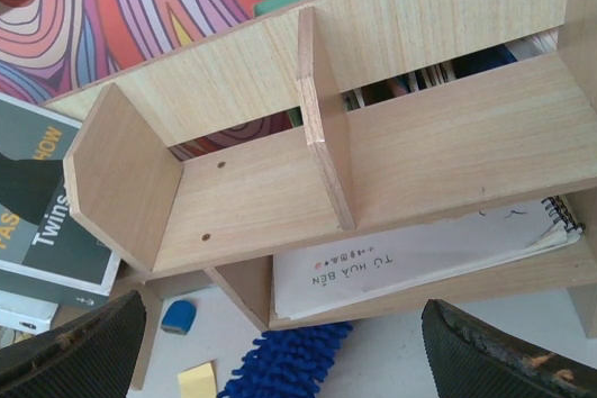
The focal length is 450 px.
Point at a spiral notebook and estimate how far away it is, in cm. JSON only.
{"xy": [335, 274], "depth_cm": 46.0}
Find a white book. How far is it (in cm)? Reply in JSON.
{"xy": [10, 310], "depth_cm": 36.2}
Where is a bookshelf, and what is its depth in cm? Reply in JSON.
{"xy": [542, 126], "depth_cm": 32.8}
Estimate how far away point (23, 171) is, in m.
0.38
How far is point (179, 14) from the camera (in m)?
0.63
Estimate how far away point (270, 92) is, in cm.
40.1
